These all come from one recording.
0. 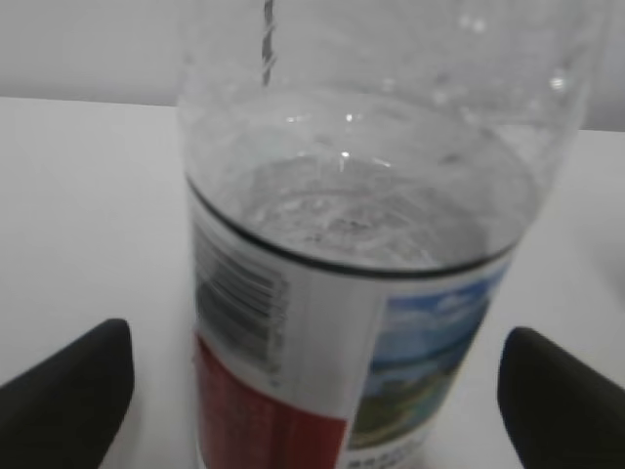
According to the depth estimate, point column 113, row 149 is 0.31 m from the camera.
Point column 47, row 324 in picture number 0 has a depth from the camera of 0.19 m.
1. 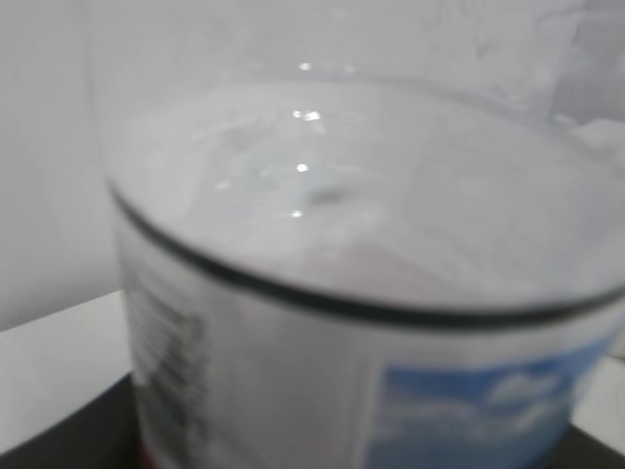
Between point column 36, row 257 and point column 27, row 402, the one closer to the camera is point column 27, row 402.
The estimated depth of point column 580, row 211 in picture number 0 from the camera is 0.35 m.
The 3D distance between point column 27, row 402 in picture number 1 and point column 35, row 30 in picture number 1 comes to 0.18 m.
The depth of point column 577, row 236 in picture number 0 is 0.32 m.
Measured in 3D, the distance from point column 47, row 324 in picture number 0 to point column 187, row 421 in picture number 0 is 0.07 m.
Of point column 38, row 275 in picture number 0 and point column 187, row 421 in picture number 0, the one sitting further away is point column 38, row 275 in picture number 0.
